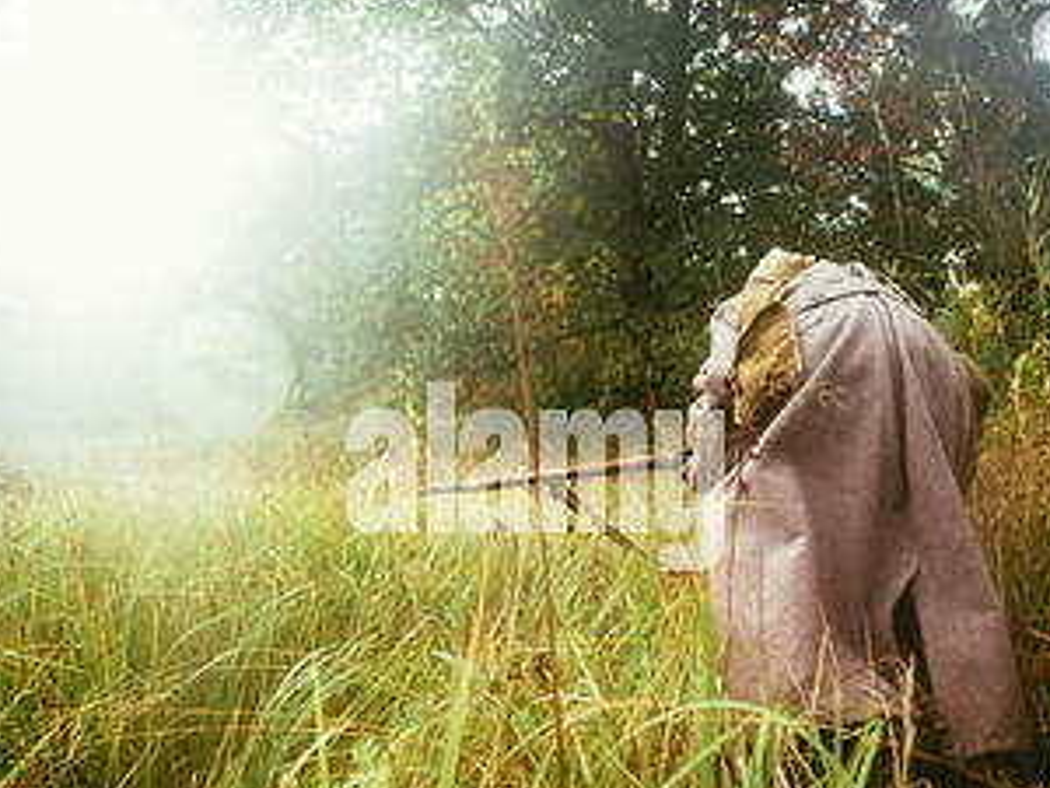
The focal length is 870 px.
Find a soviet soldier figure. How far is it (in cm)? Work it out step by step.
Pixel: (848, 509)
Opposite edges: (775, 250), (922, 747)
Span in pixels = √((922 − 775)² + (747 − 250)²) = 518 px
Physical span ≈ 107.4 cm
Distance from the camera = focal length × physical span / span in pixels = 870 × 107.4 / 518 = 180.4 cm
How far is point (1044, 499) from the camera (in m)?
2.472
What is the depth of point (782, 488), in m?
1.822
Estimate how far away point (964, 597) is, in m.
1.750
